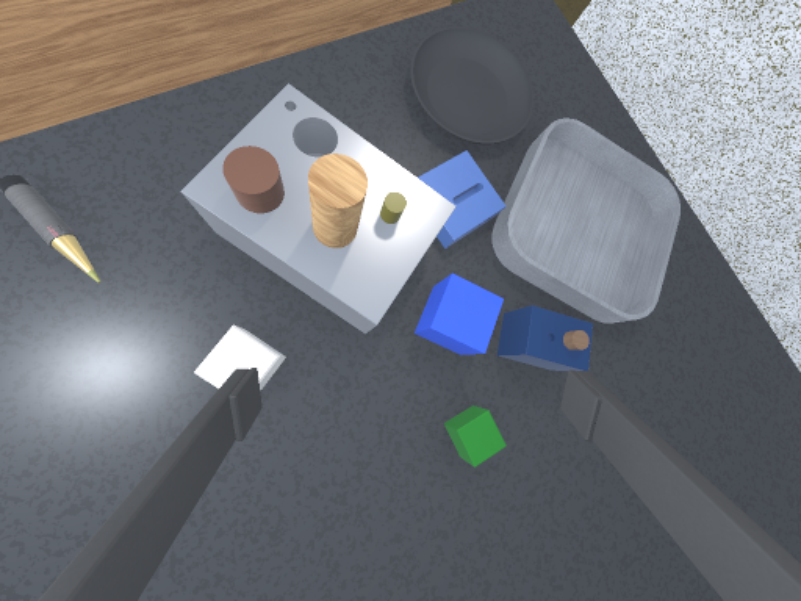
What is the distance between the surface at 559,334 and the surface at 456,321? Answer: approximately 0.095 m
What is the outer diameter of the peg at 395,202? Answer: approximately 0.016 m
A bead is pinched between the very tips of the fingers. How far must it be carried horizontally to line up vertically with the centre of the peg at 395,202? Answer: approximately 0.117 m
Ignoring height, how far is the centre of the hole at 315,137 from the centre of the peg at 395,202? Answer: approximately 0.079 m
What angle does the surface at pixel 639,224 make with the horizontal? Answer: approximately 0°
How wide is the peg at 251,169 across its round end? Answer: approximately 0.032 m
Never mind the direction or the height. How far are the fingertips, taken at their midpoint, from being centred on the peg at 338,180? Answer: approximately 0.106 m
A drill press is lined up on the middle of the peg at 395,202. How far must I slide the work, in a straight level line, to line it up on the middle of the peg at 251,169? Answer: approximately 0.091 m
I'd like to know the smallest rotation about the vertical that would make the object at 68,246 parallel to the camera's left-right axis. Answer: approximately 48°
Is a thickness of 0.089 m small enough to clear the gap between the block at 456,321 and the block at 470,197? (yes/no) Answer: no
